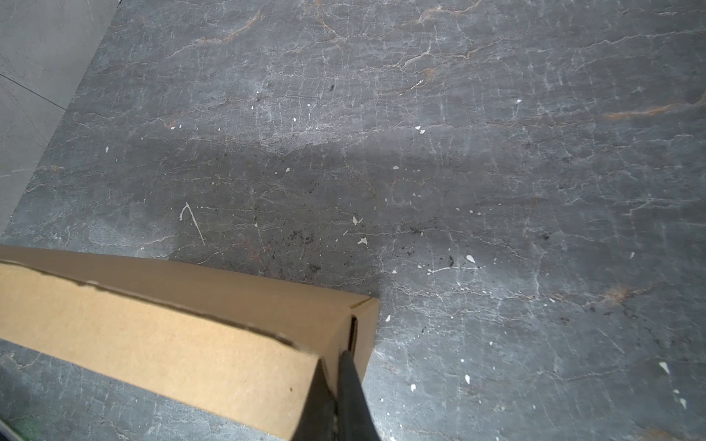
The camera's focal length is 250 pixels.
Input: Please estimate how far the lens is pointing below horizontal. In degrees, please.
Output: 74
